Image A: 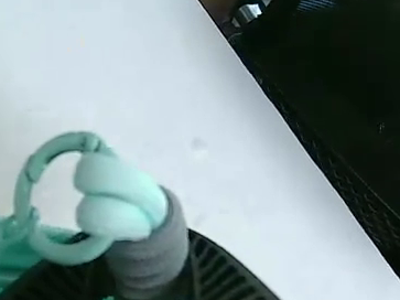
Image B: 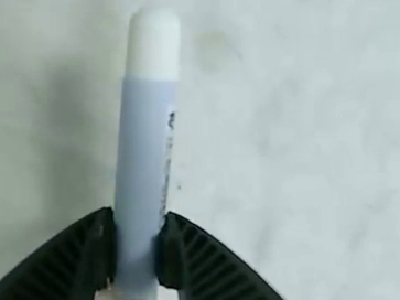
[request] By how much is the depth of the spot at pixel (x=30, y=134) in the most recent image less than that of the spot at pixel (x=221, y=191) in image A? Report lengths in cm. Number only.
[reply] 25.5
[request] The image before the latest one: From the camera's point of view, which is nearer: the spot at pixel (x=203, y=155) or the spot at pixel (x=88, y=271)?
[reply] spot at pixel (x=88, y=271)
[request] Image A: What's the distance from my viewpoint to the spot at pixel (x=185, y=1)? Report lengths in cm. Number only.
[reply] 45.9
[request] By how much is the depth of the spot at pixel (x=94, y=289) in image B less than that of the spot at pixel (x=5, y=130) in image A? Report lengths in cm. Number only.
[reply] 20.8
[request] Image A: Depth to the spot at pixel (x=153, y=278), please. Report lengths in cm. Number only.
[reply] 11.5
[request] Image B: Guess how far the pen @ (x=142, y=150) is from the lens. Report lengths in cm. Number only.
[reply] 12.2
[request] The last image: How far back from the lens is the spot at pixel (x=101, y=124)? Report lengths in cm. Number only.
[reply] 14.6
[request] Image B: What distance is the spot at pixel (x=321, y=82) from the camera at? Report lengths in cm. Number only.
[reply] 16.0
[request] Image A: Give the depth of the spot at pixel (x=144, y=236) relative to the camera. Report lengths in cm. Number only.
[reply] 11.0
